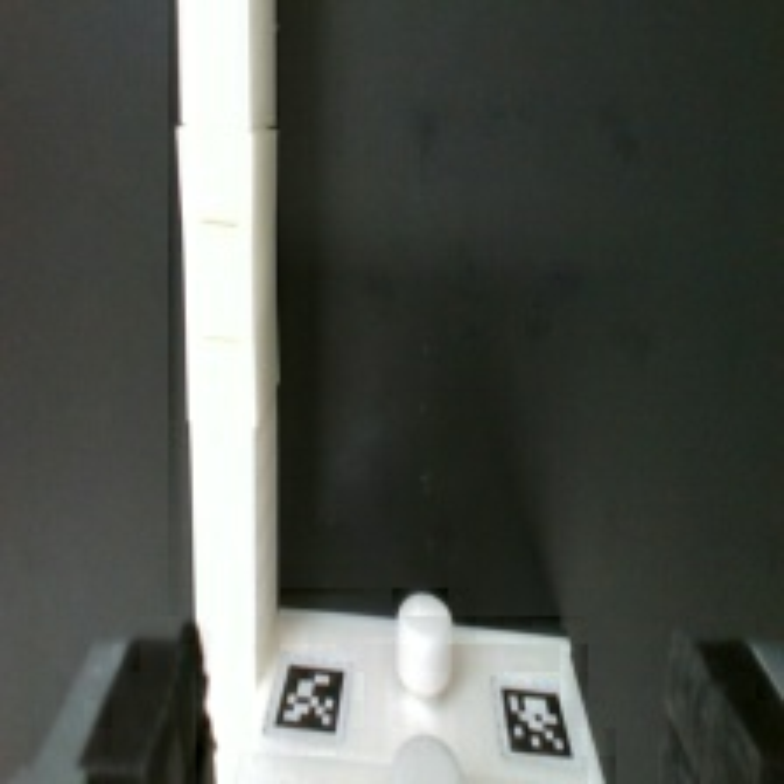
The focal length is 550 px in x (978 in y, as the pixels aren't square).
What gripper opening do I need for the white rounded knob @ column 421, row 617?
Maybe 18 mm.
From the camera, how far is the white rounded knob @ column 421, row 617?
It's roughly 185 mm from the lens.
